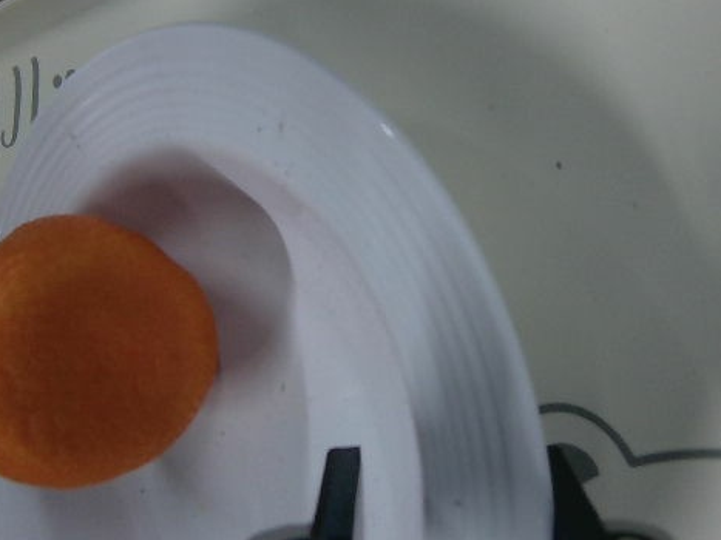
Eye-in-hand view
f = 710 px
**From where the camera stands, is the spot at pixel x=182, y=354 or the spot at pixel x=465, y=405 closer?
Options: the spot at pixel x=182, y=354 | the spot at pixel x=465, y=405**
the spot at pixel x=465, y=405

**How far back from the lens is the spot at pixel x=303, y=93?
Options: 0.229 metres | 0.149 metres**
0.149 metres

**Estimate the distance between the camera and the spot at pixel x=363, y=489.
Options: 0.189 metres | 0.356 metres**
0.189 metres

